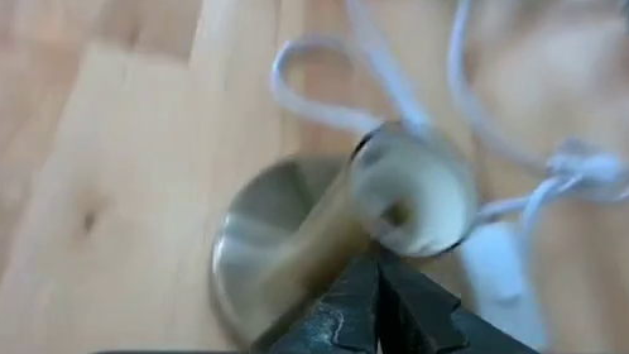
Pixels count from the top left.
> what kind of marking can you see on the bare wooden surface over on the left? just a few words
a small dark knot
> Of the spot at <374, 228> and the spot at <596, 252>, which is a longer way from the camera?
the spot at <596, 252>
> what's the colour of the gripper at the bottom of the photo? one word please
black
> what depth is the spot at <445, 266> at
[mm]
198 mm
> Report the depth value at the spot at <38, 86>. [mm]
182 mm
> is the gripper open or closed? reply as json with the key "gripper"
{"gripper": "closed"}
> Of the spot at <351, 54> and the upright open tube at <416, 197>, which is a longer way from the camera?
the spot at <351, 54>
